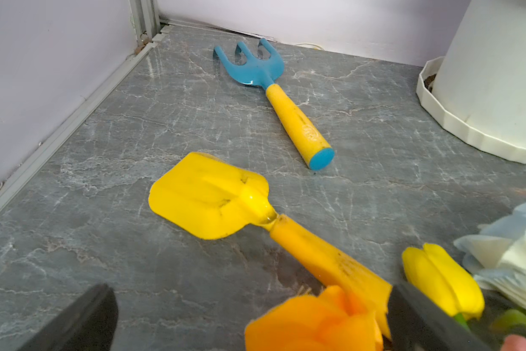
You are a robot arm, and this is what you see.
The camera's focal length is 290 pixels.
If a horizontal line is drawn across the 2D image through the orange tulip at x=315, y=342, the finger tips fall above it.
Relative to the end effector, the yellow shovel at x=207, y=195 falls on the left.
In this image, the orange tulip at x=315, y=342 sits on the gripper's right.
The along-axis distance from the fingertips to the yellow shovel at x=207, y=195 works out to 102 millimeters.
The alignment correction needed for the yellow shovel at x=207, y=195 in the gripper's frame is 28 millimeters left and 40 millimeters down.
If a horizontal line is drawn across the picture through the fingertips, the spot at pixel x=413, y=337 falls below it.
